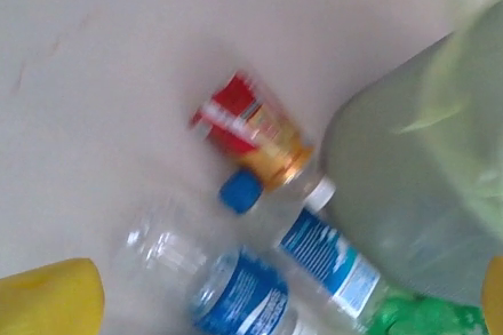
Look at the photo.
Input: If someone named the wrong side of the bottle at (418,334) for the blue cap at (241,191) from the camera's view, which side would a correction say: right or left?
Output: left
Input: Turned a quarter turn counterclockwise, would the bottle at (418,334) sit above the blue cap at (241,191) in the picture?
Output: yes
